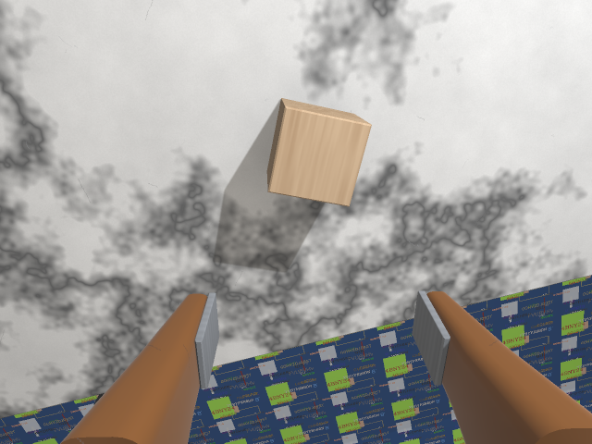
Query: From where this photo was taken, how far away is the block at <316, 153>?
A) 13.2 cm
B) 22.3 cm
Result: B
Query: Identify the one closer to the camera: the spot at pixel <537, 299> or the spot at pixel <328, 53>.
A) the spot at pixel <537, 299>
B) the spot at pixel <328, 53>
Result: B
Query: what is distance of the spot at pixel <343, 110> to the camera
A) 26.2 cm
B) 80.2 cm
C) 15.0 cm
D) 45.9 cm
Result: A
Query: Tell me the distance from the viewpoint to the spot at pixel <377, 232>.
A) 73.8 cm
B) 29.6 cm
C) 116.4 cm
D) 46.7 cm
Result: B
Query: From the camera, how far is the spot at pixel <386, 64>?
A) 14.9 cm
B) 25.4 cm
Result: B
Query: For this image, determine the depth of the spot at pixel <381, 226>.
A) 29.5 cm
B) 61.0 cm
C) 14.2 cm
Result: A
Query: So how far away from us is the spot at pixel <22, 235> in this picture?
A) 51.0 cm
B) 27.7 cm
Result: B
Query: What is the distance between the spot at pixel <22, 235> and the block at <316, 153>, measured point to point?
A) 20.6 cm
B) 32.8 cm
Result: A
